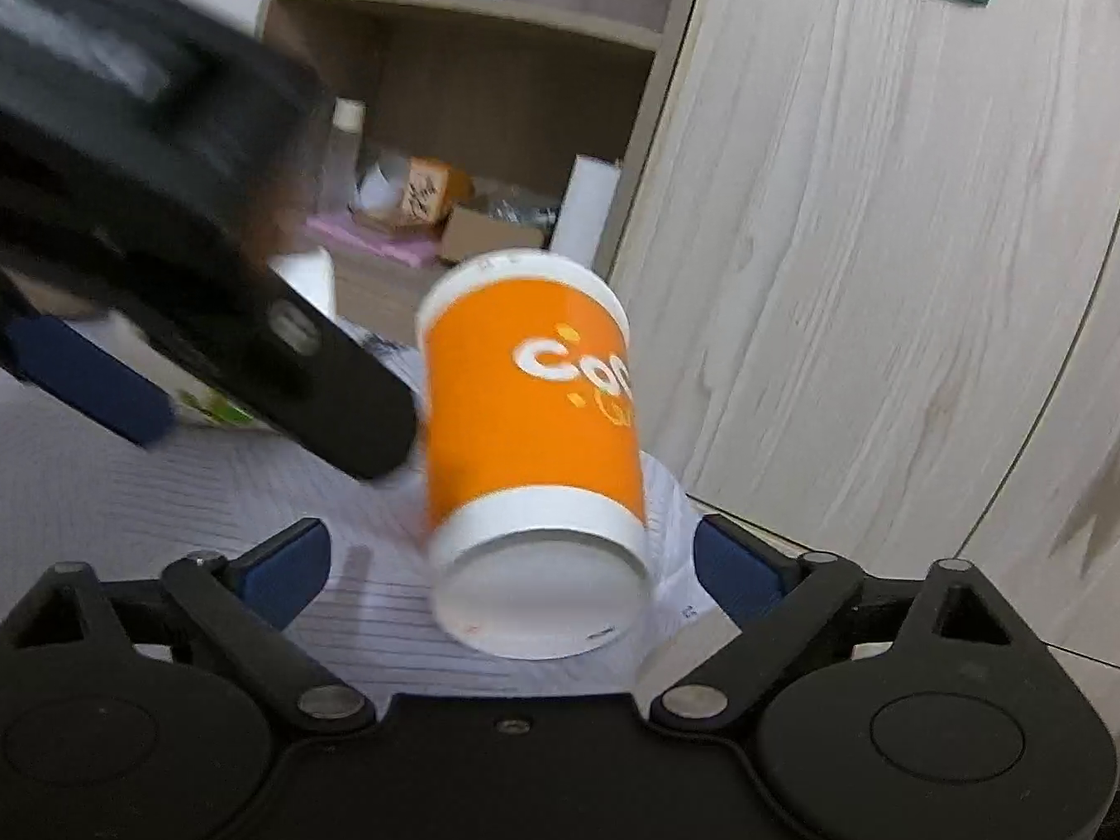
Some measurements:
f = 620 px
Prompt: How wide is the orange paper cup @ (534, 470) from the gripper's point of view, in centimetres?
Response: 6.0

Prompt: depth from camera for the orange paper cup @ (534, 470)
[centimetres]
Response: 15.1

